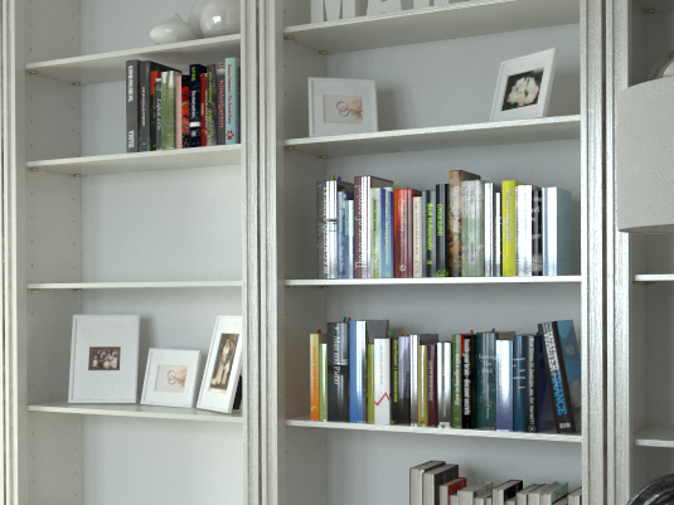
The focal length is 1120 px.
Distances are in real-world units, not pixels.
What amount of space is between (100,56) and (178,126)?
1.26ft

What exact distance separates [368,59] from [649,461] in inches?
57.2

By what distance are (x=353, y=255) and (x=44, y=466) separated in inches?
54.6

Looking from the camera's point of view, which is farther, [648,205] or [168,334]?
[168,334]

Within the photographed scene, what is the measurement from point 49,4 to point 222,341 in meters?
1.35

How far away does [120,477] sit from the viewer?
387 cm

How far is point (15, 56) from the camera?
365 cm

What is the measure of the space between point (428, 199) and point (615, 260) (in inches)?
21.6

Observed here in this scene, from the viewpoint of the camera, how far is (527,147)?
3307 millimetres

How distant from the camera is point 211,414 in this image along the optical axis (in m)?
3.36

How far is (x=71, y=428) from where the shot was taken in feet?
12.7

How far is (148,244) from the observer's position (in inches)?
152

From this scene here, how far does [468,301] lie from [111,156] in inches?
47.4

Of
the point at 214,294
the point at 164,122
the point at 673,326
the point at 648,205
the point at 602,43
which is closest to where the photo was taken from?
the point at 648,205

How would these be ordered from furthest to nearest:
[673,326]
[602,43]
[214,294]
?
[214,294]
[673,326]
[602,43]

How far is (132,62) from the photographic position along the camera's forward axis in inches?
138

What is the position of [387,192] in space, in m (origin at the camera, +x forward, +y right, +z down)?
(3.16, 0.14, -0.17)

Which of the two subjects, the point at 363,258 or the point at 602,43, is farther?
the point at 363,258

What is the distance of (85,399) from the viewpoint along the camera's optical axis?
3.68m

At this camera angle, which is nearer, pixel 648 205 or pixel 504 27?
pixel 648 205

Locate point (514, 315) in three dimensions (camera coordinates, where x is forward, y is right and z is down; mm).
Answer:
(3305, 514, 185)

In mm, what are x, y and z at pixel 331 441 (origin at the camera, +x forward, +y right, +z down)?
(3533, -16, 600)

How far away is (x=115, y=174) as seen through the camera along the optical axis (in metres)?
3.92
